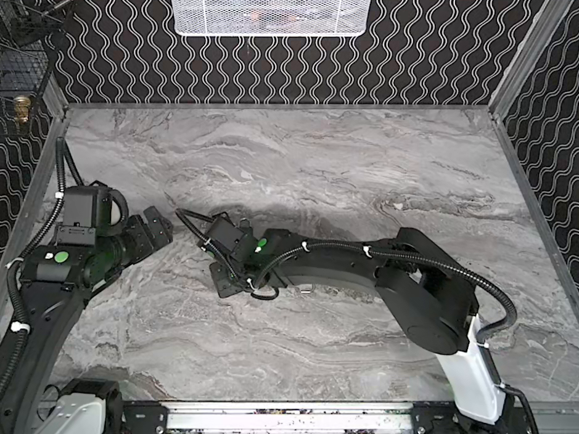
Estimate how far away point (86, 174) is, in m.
1.093
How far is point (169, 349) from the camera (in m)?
0.845
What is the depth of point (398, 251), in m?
0.549
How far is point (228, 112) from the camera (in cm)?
121.9
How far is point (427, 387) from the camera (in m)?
0.807
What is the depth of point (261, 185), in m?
1.066
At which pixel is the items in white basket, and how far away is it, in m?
(251, 15), 0.975 m
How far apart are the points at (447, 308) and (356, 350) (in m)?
0.365
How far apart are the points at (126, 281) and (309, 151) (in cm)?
51.6
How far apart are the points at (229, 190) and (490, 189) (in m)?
0.603
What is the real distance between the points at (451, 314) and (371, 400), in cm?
36.2
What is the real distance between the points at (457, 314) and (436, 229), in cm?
49.9
